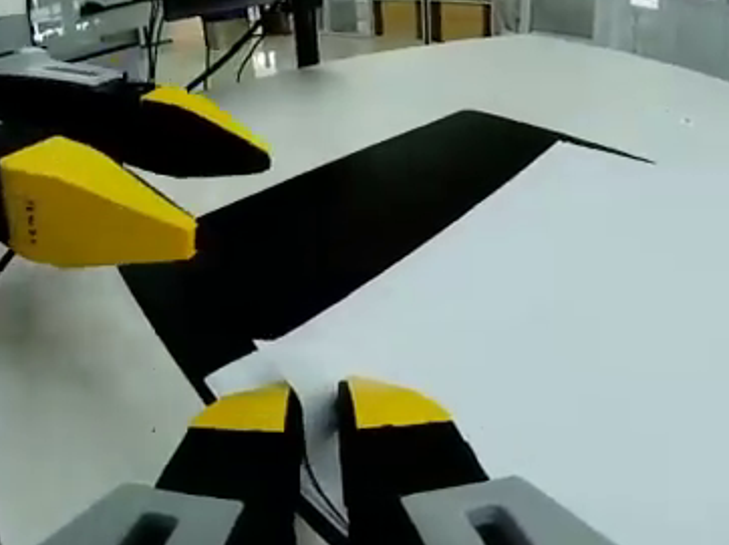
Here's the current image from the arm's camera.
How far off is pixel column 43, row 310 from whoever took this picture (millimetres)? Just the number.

156

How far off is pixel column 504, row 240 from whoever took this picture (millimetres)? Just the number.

196

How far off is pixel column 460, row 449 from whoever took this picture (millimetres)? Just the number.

80

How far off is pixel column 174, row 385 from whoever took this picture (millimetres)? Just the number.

132

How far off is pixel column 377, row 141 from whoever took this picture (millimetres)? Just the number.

308

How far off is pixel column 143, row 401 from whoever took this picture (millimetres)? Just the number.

125

